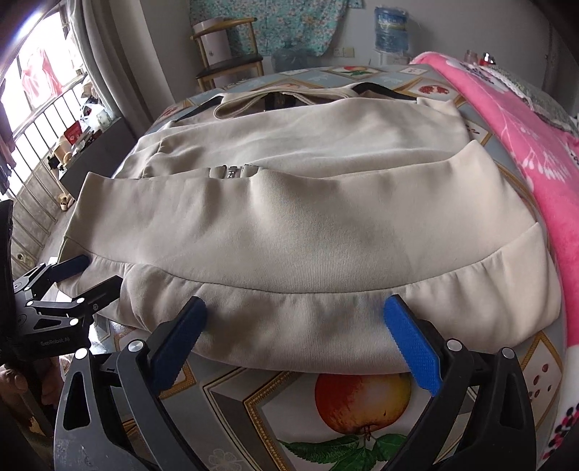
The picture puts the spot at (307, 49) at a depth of 128.1 cm.
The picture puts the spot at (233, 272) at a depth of 12.6 cm.
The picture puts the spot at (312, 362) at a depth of 9.9 cm.
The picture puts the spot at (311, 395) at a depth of 10.3 cm.
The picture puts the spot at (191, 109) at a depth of 38.9 cm.
